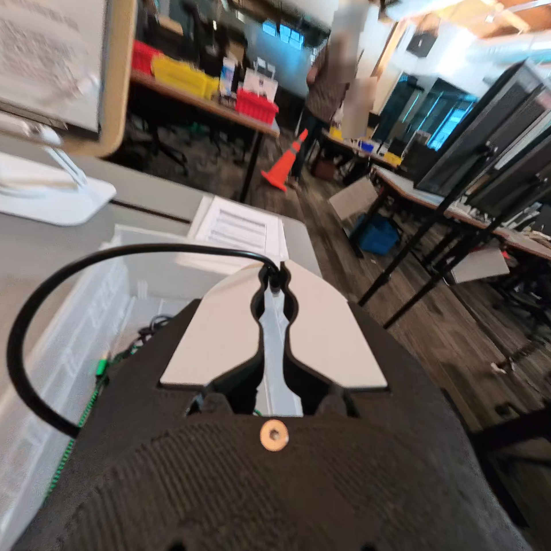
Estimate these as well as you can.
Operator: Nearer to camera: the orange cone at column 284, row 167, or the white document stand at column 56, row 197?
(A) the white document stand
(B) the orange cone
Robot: A
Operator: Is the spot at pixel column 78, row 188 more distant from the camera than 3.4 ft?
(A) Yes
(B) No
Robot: B
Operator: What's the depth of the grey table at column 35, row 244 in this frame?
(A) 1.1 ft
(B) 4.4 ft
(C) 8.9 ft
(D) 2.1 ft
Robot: A
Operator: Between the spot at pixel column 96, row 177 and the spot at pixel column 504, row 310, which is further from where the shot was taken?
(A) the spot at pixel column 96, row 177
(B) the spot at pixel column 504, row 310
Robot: B
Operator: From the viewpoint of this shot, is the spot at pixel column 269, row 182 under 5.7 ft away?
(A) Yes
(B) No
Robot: B
